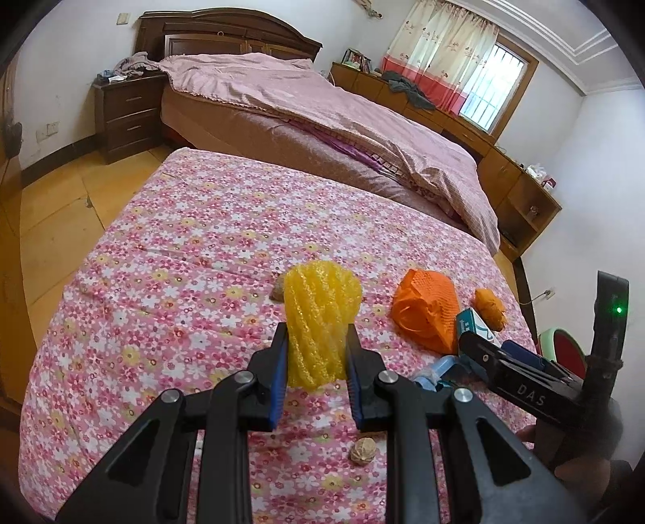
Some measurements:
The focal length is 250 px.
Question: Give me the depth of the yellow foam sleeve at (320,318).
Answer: Approximately 10.7 cm.

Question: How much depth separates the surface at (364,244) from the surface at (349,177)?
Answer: by 50.0 cm

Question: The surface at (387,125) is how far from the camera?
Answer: About 116.8 cm.

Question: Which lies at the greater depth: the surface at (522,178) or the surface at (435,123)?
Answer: Probably the surface at (435,123).

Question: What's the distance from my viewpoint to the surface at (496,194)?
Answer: Roughly 222.0 cm.

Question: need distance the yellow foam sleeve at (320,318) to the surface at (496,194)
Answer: About 304.1 cm apart.

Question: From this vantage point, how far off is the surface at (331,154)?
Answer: 78.0 cm, roughly.

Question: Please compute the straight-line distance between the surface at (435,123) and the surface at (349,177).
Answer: ~248.7 cm

